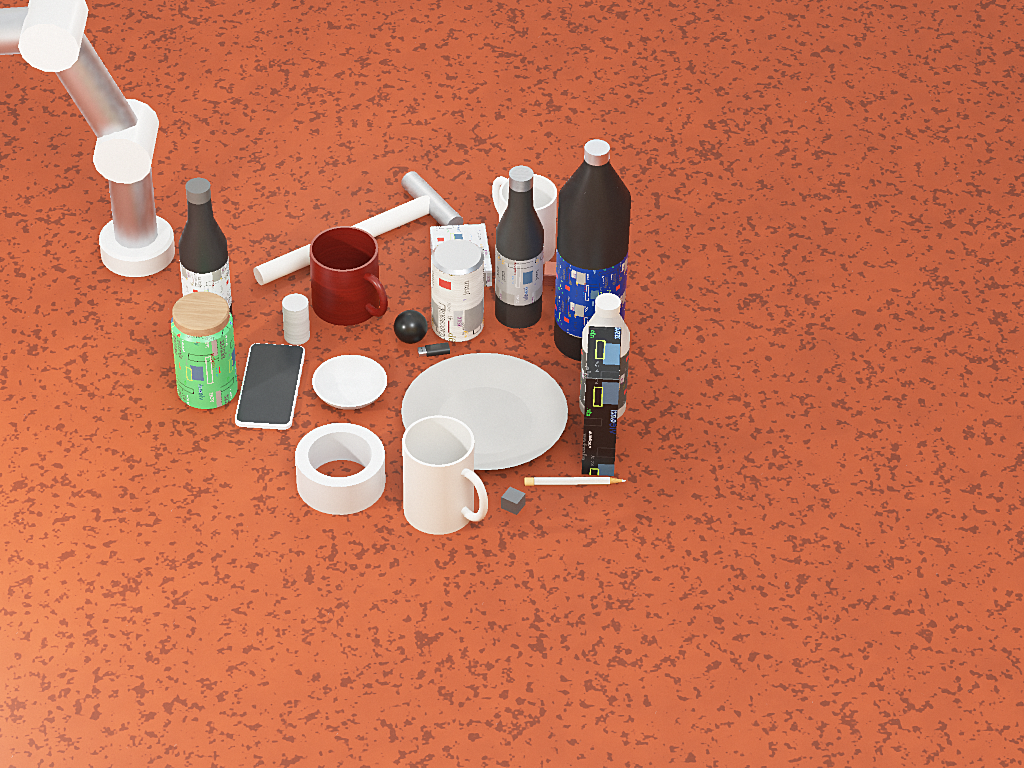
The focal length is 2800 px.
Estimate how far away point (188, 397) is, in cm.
342.7
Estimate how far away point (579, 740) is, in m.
3.078
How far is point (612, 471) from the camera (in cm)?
336.2
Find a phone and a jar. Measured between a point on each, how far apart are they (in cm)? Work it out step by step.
Phone: at (270, 386), depth ~ 345.9 cm
Jar: at (204, 350), depth ~ 336.4 cm
Difference across the image ~ 8.3 cm
Depth difference = 345.9 - 336.4 = 9.5 cm
Total distance = sqrt(difference across the image**2 + depth difference**2) = sqrt(8.3**2 + 9.5**2) = 12.6 cm
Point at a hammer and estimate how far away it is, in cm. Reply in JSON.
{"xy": [373, 225], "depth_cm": 365.6}
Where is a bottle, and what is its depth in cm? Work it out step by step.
Location: (519, 255)
Edges: (496, 246), (543, 248)
Size in the image = sqrt((543 - 496)**2 + (248 - 246)**2) = 47 px
Physical size ~ 5.8 cm
Distance = focal length * physical size / size in the image = 2800 * 5.8 / 47 = 345.5 cm
